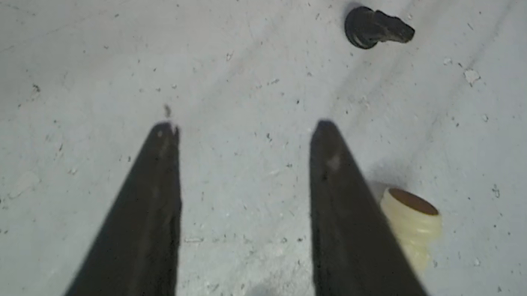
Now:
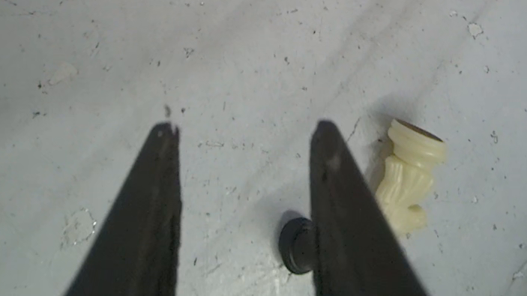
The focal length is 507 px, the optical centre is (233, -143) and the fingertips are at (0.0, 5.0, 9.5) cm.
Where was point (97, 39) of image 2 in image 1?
[61, 141]
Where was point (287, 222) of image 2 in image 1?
out of view
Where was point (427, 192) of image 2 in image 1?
[425, 264]
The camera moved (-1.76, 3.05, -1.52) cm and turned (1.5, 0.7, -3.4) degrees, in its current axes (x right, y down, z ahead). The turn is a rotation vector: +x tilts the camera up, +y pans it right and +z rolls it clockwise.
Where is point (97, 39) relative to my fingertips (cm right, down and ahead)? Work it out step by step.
In image 1: (61, 141)
Lens distortion: small
Without the rotation = (61, 141) rotated by (-1.5, -0.7, 3.4) degrees = (34, 149)
Parallax in y = 149 - 39 = 110 px
Pixels from centre = 149 - (-143) = 292 px
Depth = (focal length * move down - pixels from centre * move ahead) / parallax = (507 * 3.05 - 292 * (-1.52)) / 110 = (1546.35 - (-443.84)) / 110 = 1990.19 / 110 = 18.1 cm
Right of the camera ≈ -4.9 cm
Down from the camera ≈ 6.1 cm
From the fingertips = (right, down, depth) - fingertips = (-4.9, 6.1, 18.1) - (0.0, 5.0, 9.5) = (-4.9, 1.1, 8.6) cm
Would the fingertips close on that exact spot? no
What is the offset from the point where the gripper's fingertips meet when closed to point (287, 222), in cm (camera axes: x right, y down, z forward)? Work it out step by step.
In image 1: out of view, so can't triangulate
Depth by eye ≈ 20.0 cm
Right of the camera ≈ 2.1 cm
Down from the camera ≈ 13.5 cm
From the fingertips = (right, down, depth) - fingertips = (2.1, 13.5, 20.0) - (0.0, 5.0, 9.5) = (2.1, 8.5, 10.5) cm
Would the fingertips close on that exact spot? no
